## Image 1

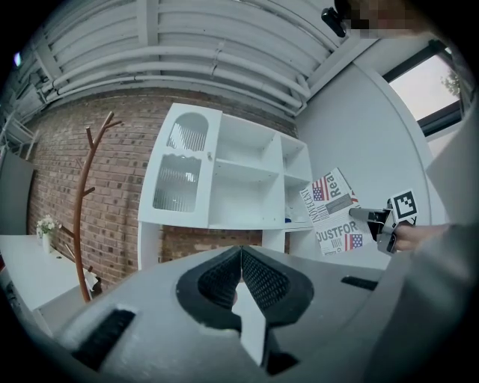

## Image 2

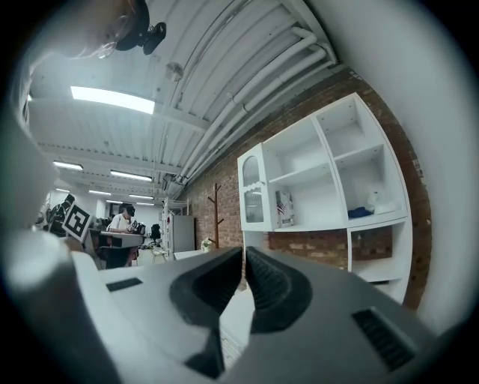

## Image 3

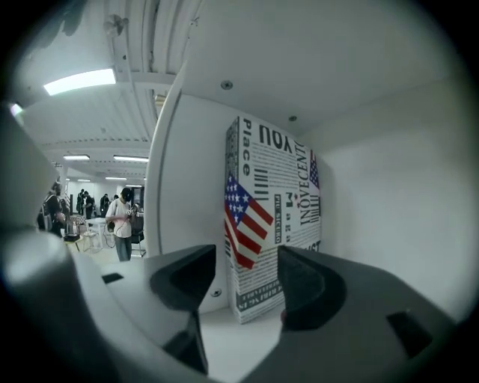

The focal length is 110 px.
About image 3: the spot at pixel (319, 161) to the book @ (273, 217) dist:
14.5cm
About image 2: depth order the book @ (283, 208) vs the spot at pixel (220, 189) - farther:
the spot at pixel (220, 189)
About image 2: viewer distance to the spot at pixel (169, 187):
370.4cm
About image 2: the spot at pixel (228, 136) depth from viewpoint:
157.1cm
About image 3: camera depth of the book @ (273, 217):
12.4cm
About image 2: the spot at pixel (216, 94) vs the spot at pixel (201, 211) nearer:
the spot at pixel (216, 94)
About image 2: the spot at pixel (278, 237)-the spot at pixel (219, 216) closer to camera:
the spot at pixel (278, 237)
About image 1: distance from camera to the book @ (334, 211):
29.0cm
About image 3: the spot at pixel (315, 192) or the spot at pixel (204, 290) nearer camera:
the spot at pixel (204, 290)
